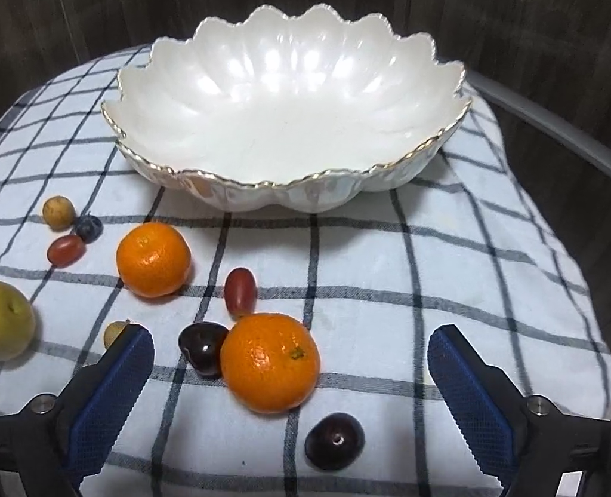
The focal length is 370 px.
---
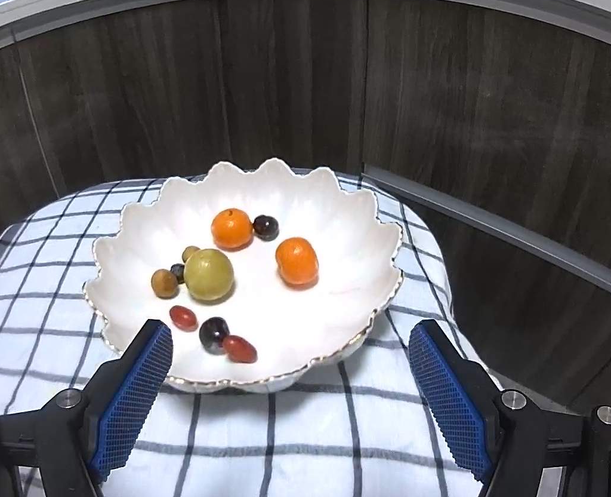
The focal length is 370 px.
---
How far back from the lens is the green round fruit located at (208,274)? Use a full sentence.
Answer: The green round fruit located at (208,274) has a depth from the camera of 32.0 centimeters.
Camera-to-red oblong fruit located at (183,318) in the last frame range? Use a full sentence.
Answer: The red oblong fruit located at (183,318) in the last frame is at a depth of 30.7 centimeters.
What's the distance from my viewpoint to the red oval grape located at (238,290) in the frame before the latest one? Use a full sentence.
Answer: The photo places the red oval grape located at (238,290) in the frame before the latest one at a depth of 19.5 centimeters.
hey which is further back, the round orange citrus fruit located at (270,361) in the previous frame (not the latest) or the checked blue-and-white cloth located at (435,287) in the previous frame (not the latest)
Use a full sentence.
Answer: Looking at the round orange citrus fruit located at (270,361) in the previous frame (not the latest) and the checked blue-and-white cloth located at (435,287) in the previous frame (not the latest), the one further back is the checked blue-and-white cloth.
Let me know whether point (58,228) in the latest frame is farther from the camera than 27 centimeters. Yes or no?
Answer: yes
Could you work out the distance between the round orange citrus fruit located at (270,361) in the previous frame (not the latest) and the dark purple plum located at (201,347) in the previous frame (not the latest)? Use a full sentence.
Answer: Going straight from the round orange citrus fruit located at (270,361) in the previous frame (not the latest) to the dark purple plum located at (201,347) in the previous frame (not the latest) covers 3.9 centimeters.
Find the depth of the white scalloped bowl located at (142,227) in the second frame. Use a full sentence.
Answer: Judging by eye, the white scalloped bowl located at (142,227) in the second frame is 36.8 centimeters from the camera.
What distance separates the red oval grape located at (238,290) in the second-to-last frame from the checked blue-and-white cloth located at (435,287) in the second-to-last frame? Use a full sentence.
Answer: A string stretched from the red oval grape located at (238,290) in the second-to-last frame to the checked blue-and-white cloth located at (435,287) in the second-to-last frame would measure 11.3 centimeters.
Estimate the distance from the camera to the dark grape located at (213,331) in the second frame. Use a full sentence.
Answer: The distance between the lens and the dark grape located at (213,331) in the second frame is 28.7 centimeters.
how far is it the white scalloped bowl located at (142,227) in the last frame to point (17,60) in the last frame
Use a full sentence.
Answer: The estimated distance from point (17,60) in the last frame to the white scalloped bowl located at (142,227) in the last frame is 41.9 centimeters.
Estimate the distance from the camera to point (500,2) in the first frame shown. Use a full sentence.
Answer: The camera sees point (500,2) in the first frame shown at a depth of 38.0 centimeters.
